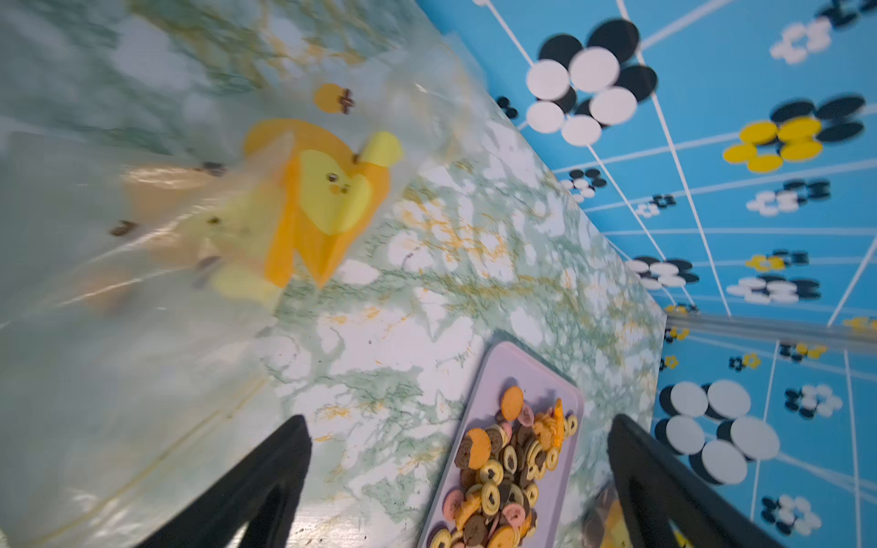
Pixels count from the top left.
Along the gripper's pointing direction, how far is the fingertip plane from the lilac tray located at (509, 366)? Reply in plain English. The approach-axis offset between the TCP and the lilac tray located at (509, 366) is 276 millimeters.
How far sideways must you move the gripper to be aligned with the lilac tray located at (509, 366)? Reply in plain English. Seen from the wrist camera, the lilac tray located at (509, 366) is offset from the fingertips by 85 millimeters right.
